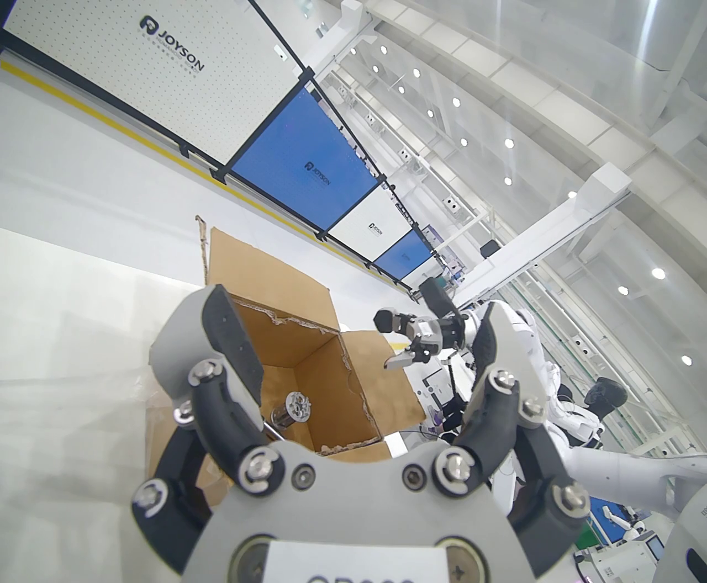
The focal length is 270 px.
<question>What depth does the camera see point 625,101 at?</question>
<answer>4890 millimeters.</answer>
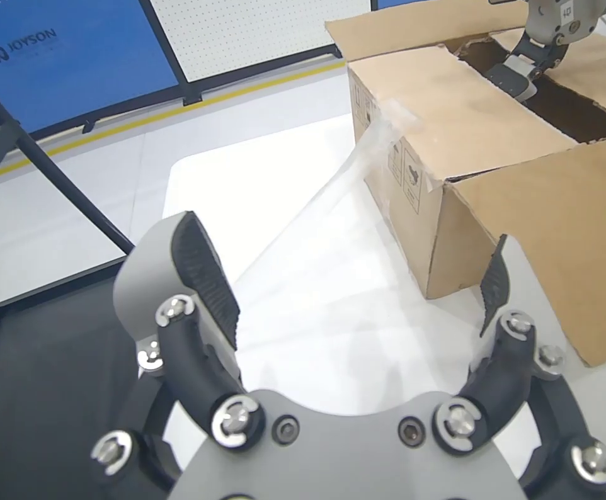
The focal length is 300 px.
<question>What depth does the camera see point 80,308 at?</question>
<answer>674 millimeters.</answer>
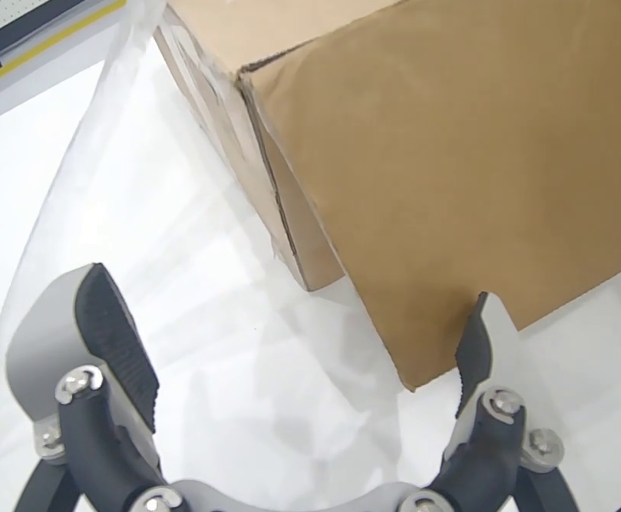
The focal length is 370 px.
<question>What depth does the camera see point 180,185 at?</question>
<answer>317 millimeters.</answer>
